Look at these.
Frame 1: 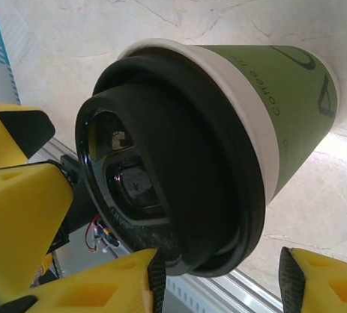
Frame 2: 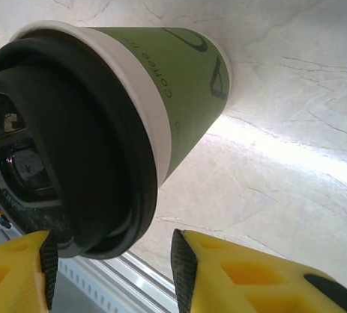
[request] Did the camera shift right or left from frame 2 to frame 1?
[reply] left
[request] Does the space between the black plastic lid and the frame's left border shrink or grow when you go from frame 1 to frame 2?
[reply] shrink
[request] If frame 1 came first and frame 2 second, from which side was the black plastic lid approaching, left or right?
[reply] right
